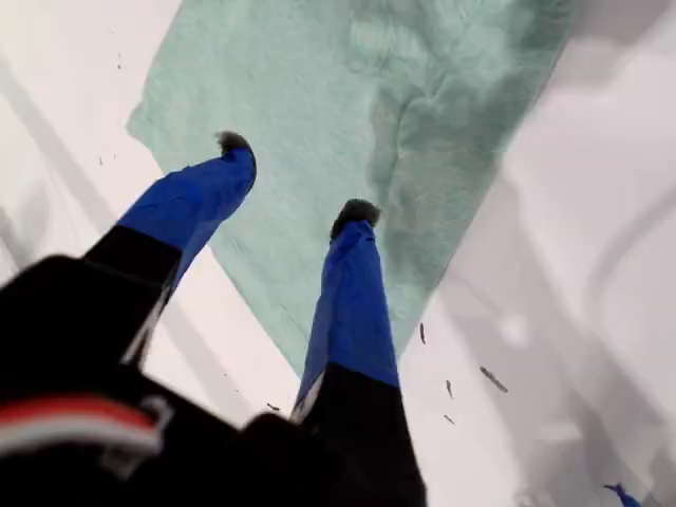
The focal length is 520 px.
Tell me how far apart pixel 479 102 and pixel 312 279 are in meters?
0.137

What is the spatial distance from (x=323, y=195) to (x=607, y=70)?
0.146 m

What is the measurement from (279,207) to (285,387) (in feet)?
0.394

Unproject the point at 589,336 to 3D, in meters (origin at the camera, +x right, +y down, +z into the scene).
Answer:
(0.111, 0.036, 0.226)

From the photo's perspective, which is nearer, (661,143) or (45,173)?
(661,143)

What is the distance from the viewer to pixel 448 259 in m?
0.253

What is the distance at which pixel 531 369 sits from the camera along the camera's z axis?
24.2 cm

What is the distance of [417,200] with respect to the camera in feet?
0.839

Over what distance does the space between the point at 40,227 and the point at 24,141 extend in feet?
0.273

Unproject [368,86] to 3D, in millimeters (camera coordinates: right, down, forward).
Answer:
(16, -83, 255)

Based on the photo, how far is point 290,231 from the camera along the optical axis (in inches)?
12.14

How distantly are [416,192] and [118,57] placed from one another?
0.255m

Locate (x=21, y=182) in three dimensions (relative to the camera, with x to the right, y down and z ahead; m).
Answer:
(-0.308, -0.071, 0.515)

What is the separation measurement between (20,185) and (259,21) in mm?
363

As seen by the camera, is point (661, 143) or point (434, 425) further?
point (434, 425)

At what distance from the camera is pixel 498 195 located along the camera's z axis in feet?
0.770

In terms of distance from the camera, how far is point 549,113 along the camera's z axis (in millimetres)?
217

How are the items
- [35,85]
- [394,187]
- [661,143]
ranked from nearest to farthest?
[661,143]
[394,187]
[35,85]

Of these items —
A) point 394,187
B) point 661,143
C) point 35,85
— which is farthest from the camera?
point 35,85

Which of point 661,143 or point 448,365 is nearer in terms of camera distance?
point 661,143

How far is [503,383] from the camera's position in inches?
9.90

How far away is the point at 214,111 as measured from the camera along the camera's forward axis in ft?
1.059

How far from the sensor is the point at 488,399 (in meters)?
0.257
